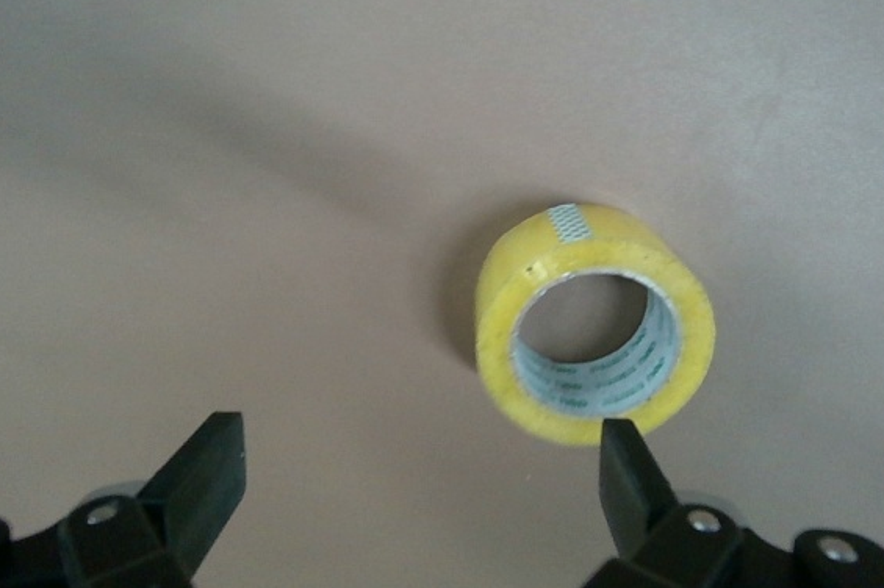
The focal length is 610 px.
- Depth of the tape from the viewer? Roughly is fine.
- 297 millimeters
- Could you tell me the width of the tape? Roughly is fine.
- 108 millimeters
